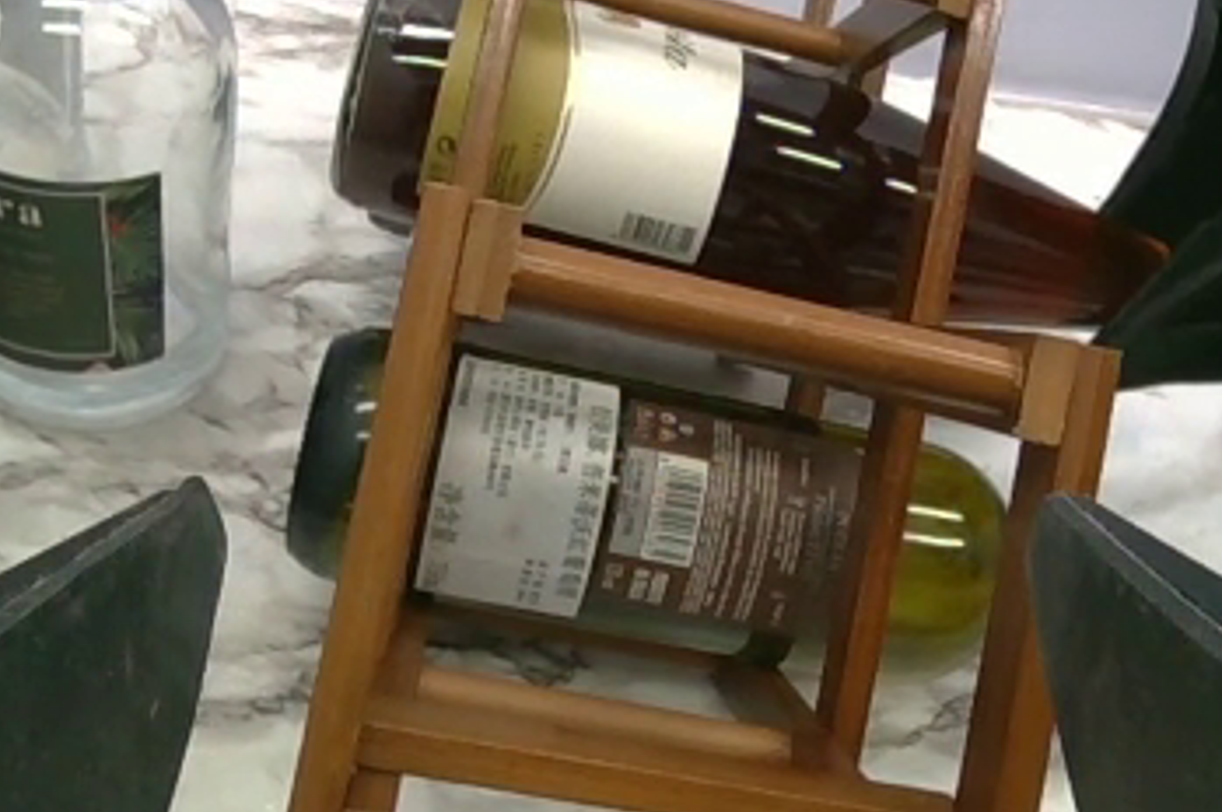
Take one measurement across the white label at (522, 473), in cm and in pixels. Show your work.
Actual size ≈ 6.4 cm
Edges: (497, 603), (543, 373)
Apparent size = √((543 - 497)² + (603 - 373)²) = 235 px
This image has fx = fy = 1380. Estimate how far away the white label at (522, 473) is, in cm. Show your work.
Distance = focal length × actual size / apparent size = 1380 × 6.4 / 235 = 37.6 cm
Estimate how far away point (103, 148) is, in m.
0.392
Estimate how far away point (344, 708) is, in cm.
22.7
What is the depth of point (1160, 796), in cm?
11.0
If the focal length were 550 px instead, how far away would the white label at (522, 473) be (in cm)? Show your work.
Distance = focal length × actual size / apparent size = 550 × 6.4 / 235 = 15.0 cm
